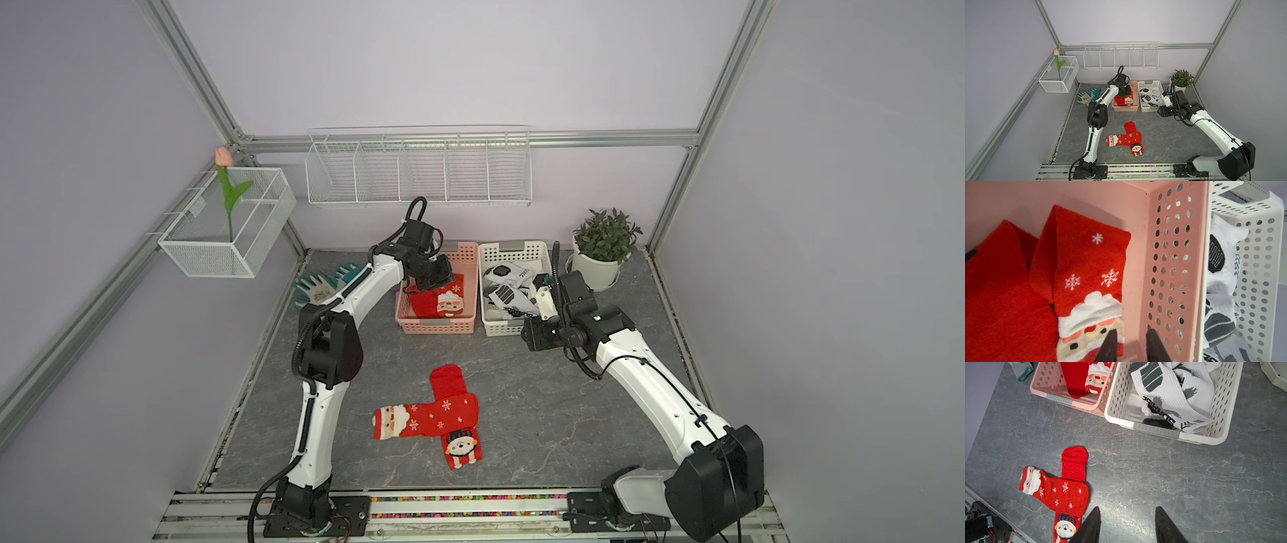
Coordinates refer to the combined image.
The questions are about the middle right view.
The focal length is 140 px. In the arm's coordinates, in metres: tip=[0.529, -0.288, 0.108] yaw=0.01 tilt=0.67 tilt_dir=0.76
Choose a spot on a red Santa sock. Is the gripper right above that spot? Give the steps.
Red Santa sock: at (1087, 278)
Where the gripper would land: (1099, 306)
Error right in the image ≈ -0.015 m
Error up in the image ≈ 0.033 m
Image right, in the arm's axes = (cos(yaw), sin(yaw)) = (cos(0.01), sin(0.01)) = (1.000, 0.010)
Image up, in the arm's axes = (-sin(yaw), cos(yaw)) = (-0.010, 1.000)
Move = error right × image right + error up × image up = -0.015 × (1.000, 0.010) + 0.033 × (-0.010, 1.000) = (-0.015, 0.033) m
New position = tip + move = (0.529, -0.288) + (-0.015, 0.033) = (0.514, -0.255) m
Distance to move = √((-0.015)² + 0.033²) = 0.036 m
Lined up (within 0.02 m)? 0.036 ≥ 0.02, so no
